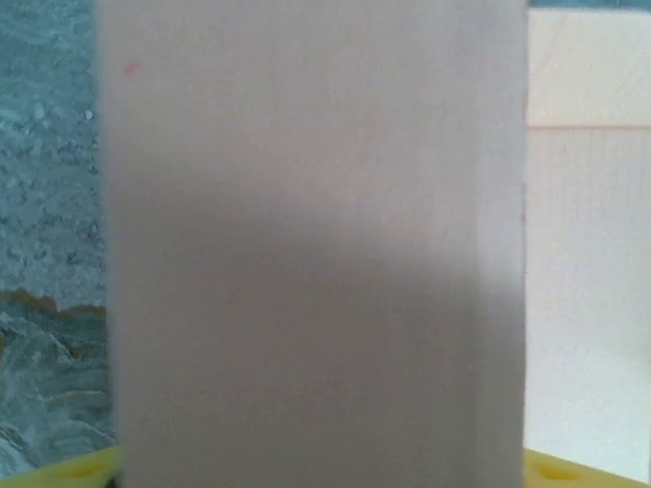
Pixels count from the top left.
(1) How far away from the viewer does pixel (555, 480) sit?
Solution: 74 millimeters.
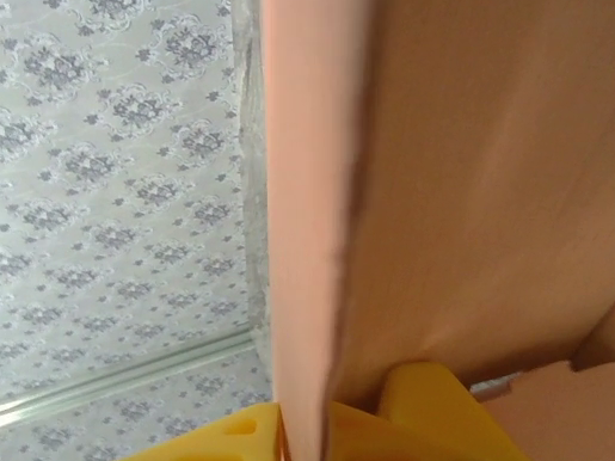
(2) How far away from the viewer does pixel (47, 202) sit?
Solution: 515 millimeters.
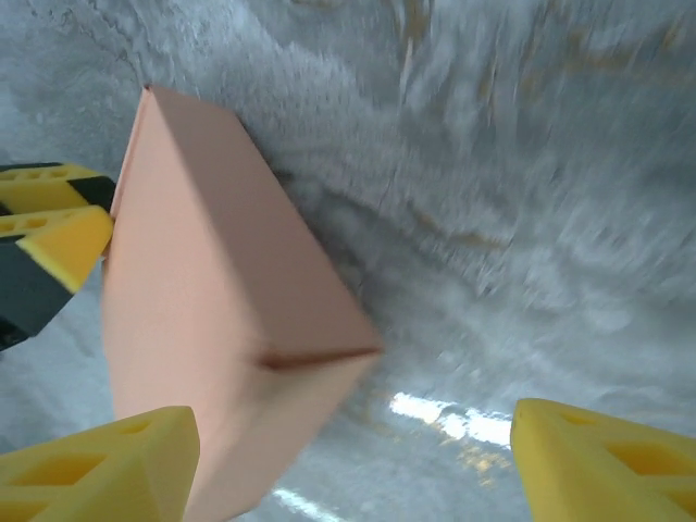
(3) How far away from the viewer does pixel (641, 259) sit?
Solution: 117 millimeters.
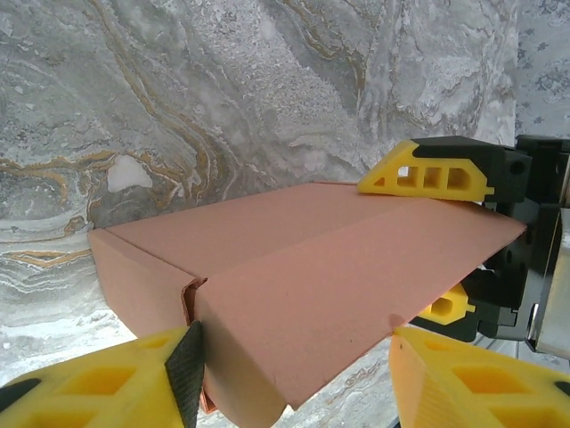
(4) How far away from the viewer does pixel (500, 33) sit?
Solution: 471 millimeters.
